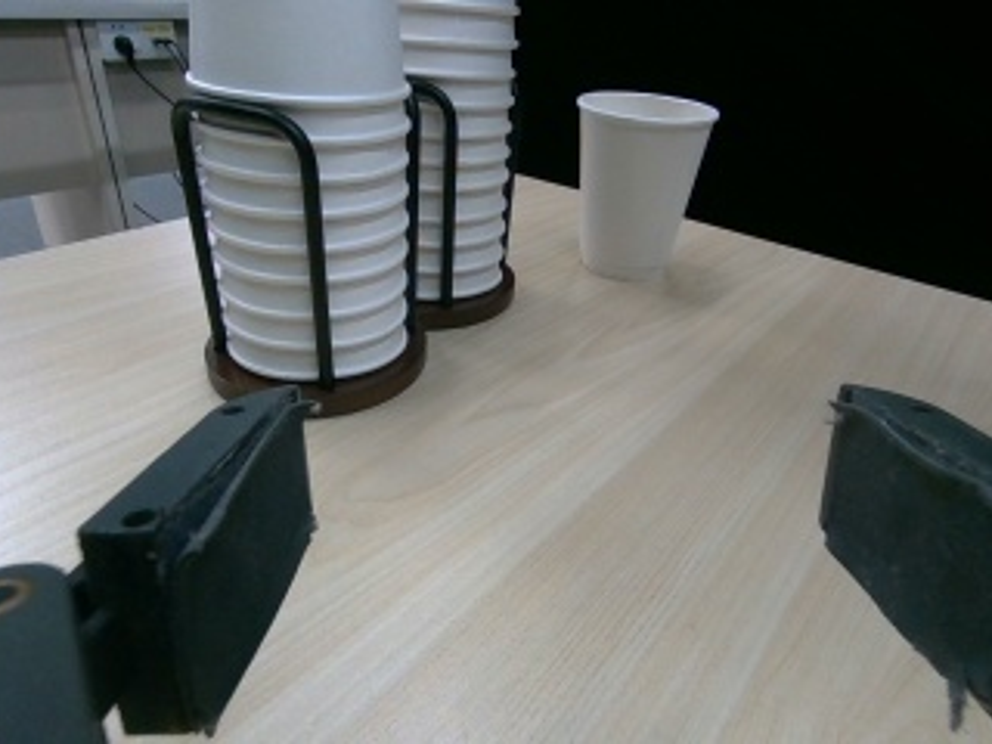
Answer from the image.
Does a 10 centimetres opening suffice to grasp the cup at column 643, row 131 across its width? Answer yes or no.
yes

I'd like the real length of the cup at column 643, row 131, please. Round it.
13 centimetres

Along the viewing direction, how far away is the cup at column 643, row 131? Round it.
40 centimetres

